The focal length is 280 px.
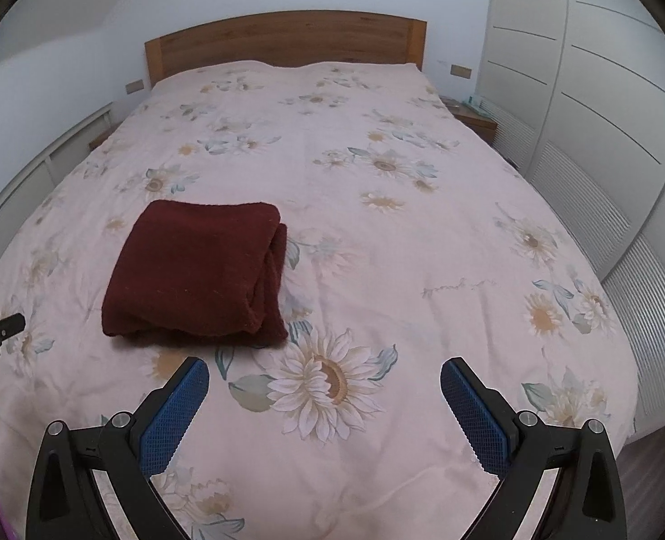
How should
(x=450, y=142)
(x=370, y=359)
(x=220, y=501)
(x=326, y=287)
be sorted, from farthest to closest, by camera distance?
(x=450, y=142) > (x=326, y=287) > (x=370, y=359) > (x=220, y=501)

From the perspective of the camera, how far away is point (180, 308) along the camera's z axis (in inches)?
10.70

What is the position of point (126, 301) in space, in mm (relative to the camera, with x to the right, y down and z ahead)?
(-248, 36, 268)

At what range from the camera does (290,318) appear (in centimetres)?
34.8

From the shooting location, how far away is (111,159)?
718 mm

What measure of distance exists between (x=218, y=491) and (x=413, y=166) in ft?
2.35

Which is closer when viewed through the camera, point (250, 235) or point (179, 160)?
point (250, 235)

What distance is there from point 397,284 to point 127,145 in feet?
3.60

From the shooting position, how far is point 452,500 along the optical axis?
198 mm

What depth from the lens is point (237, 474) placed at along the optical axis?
220 millimetres

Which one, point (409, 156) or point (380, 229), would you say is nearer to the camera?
point (380, 229)

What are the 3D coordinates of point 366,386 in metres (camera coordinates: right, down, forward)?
(0.038, 0.130, 0.293)

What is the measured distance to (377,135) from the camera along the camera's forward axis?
2.477ft

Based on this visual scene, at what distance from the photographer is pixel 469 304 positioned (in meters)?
0.37

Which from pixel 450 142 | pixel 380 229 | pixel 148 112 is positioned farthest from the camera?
pixel 148 112

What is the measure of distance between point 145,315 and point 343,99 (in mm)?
1090

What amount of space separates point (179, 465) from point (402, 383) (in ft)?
0.90

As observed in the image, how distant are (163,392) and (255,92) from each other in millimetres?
1294

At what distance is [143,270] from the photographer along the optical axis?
294mm

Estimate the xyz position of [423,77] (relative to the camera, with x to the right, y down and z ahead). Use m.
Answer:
(0.524, -1.105, 1.260)

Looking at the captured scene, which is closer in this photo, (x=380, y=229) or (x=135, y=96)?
(x=380, y=229)

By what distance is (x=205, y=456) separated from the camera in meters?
0.23

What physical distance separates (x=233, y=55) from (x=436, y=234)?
1770 mm
